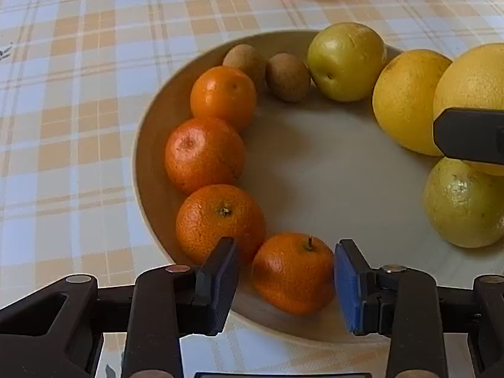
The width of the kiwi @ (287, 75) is 1.0 inches.
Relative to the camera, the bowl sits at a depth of 9.2 inches.
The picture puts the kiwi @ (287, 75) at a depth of 10.1 inches.
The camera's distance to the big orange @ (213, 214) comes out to 6.9 inches.
